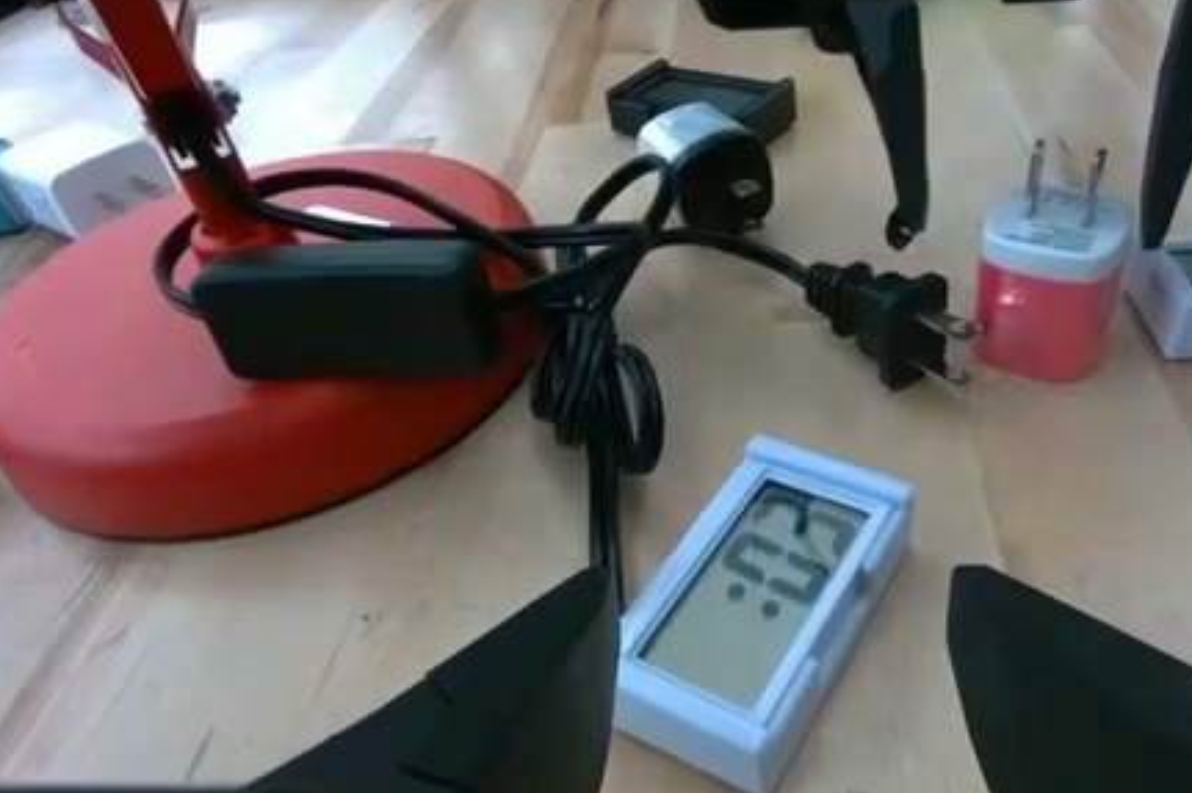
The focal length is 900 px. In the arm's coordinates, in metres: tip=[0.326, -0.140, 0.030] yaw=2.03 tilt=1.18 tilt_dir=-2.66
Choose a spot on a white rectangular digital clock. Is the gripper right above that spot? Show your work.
White rectangular digital clock: at (764, 600)
Spot straight below the gripper: (794, 765)
Offset right in the picture ≈ -0.003 m
Offset up in the picture ≈ 0.027 m
Picture right, in the arm's axes = (cos(yaw), sin(yaw)) = (cos(2.03), sin(2.03)) = (-0.443, 0.896)
Picture up, in the arm's axes = (-sin(yaw), cos(yaw)) = (-0.896, -0.443)
Move = offset right · picture right + offset up · picture up = -0.003 · (-0.443, 0.896) + 0.027 · (-0.896, -0.443) = (-0.023, -0.015) m
Target = tip + move = (0.326, -0.140) + (-0.023, -0.015) = (0.303, -0.155) m
Length of the move = √((-0.023)² + (-0.015)²) = 0.027 m
Lined up (within 0.02 m)? 0.027 ≥ 0.02, so no
